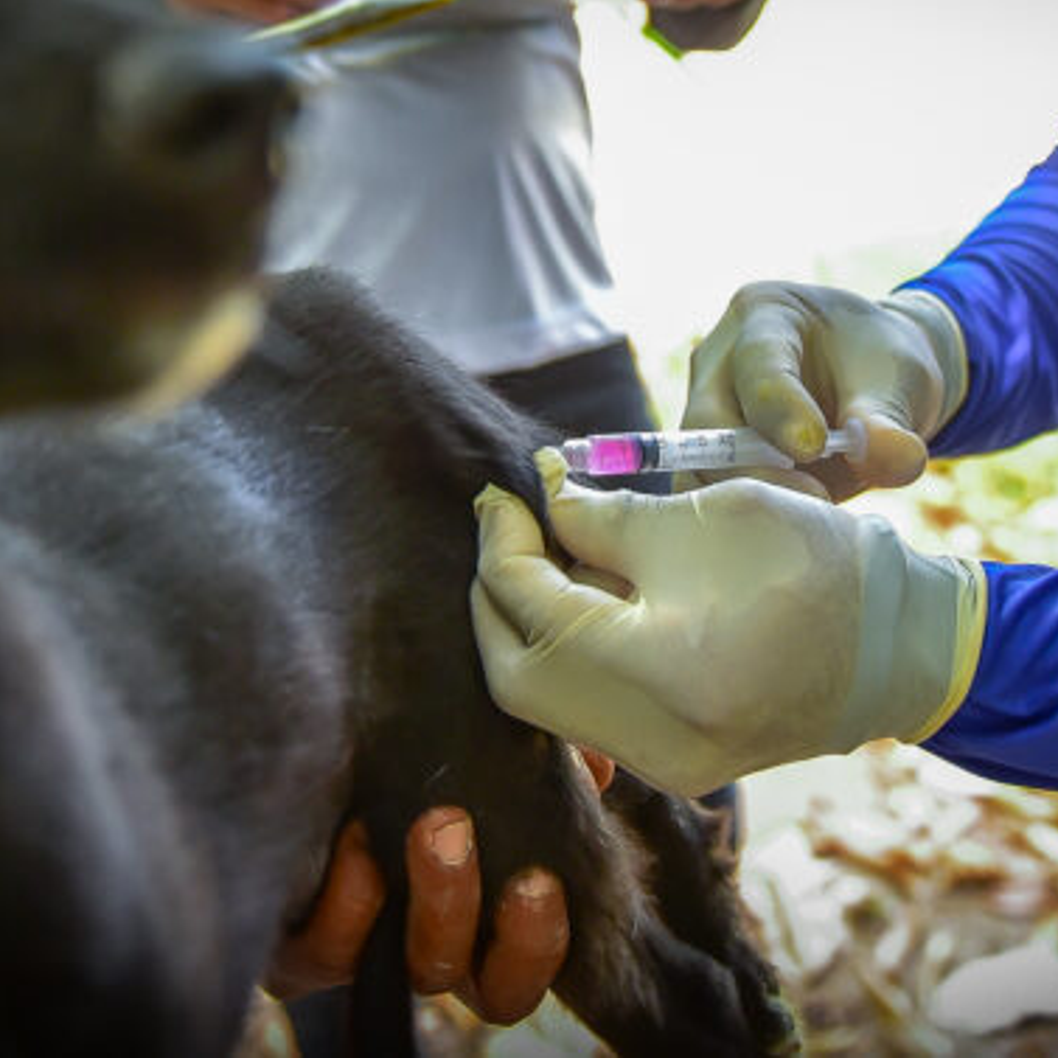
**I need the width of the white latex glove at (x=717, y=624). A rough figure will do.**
11 cm

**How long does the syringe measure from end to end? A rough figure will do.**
12 cm

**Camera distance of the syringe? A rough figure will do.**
72 cm

